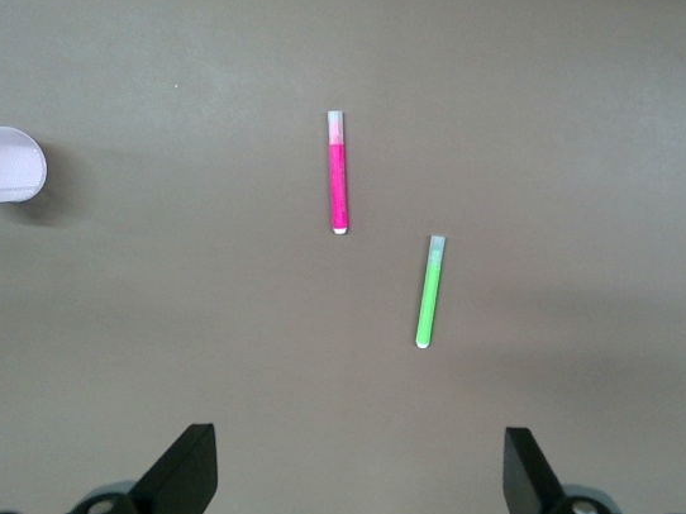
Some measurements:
**Question:** How far is the green pen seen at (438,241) beyond where the jaws currently end, along the gripper axis?
**Answer:** 39.7 cm

**Question:** Per the end effector's camera, does it need to go up or down to point at the green pen?
**Answer:** up

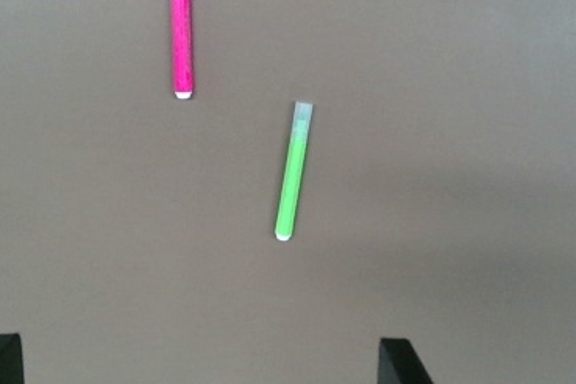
**Question:** How far is the green pen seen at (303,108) beyond where the jaws currently end, along the gripper axis?
**Answer:** 39.7 cm

**Question:** Per the end effector's camera, does it need to go up or down to point at the green pen?
**Answer:** up

